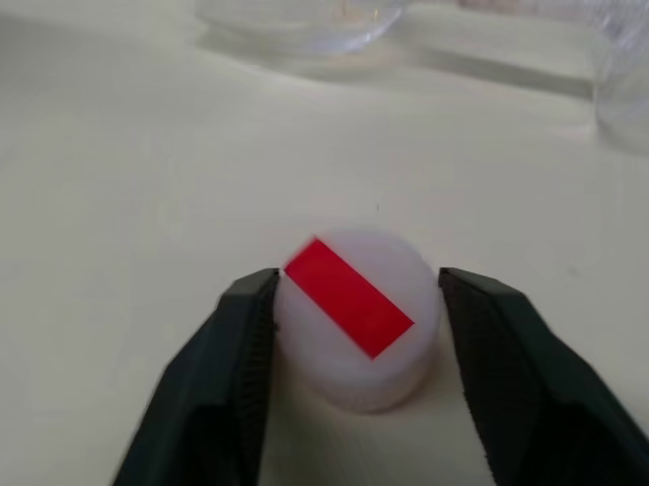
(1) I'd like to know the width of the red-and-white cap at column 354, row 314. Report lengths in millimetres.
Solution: 35
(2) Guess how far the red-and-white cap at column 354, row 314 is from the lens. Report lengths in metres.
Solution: 0.085
